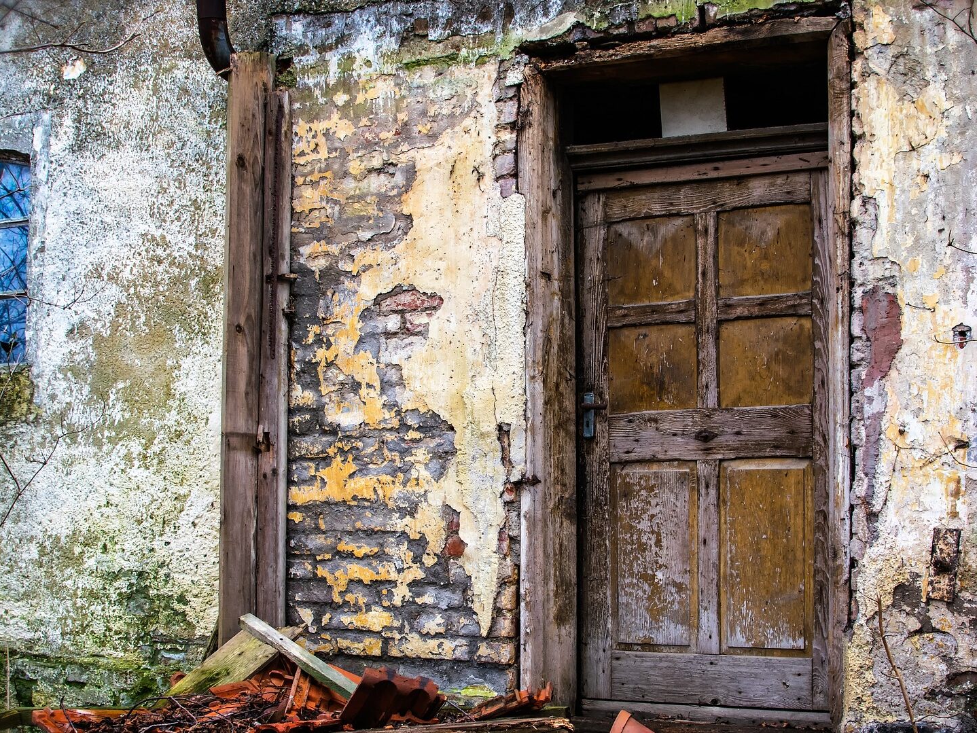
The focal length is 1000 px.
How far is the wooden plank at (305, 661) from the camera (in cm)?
339.8
